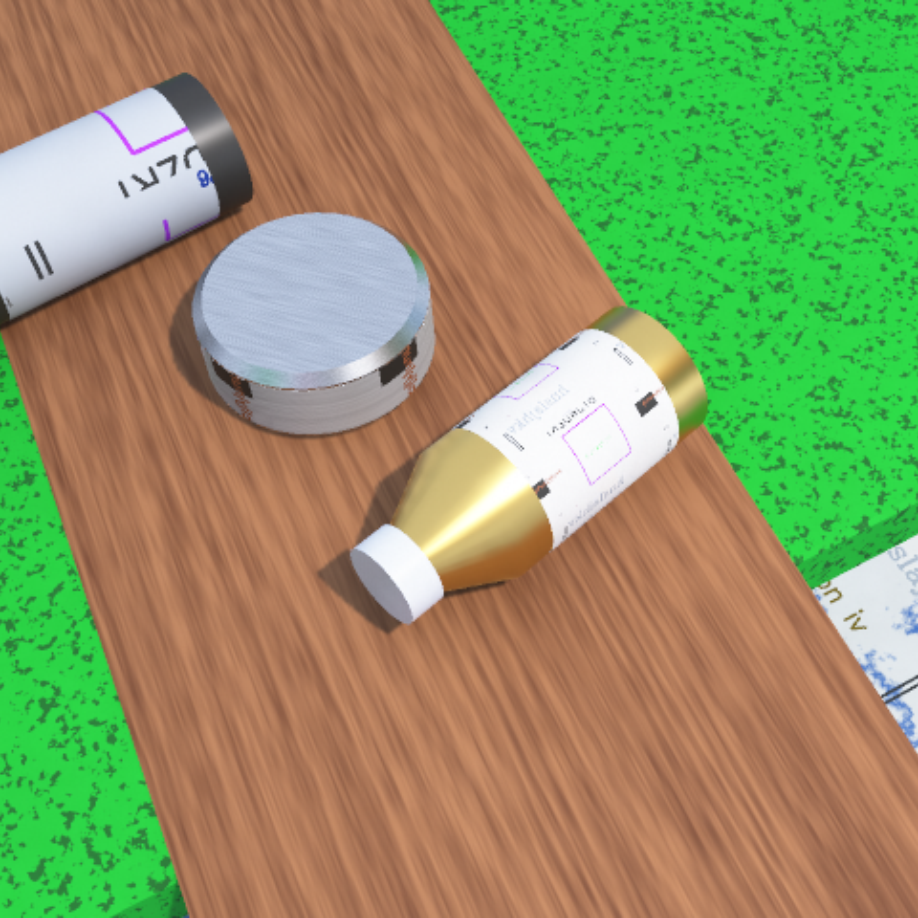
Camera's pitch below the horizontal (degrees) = 54 deg
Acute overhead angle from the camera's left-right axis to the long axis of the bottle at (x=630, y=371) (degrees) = 42 deg
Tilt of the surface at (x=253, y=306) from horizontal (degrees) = 0 deg
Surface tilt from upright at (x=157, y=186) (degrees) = 29 deg
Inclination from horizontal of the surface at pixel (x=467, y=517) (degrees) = 38 deg
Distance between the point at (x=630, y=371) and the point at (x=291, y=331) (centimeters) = 12.3 centimeters
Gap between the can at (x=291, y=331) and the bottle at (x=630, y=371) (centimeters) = 3.9 centimeters
